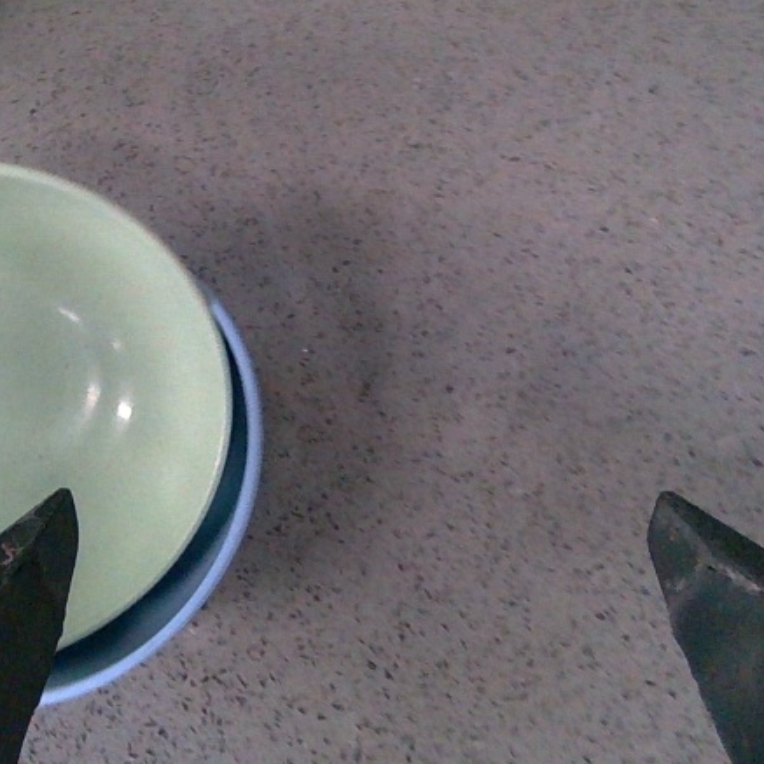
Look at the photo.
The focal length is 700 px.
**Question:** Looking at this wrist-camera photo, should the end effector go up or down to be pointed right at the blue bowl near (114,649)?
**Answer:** down

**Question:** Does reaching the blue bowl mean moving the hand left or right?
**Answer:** left

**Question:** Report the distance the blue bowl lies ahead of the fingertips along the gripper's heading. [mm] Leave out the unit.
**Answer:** 42

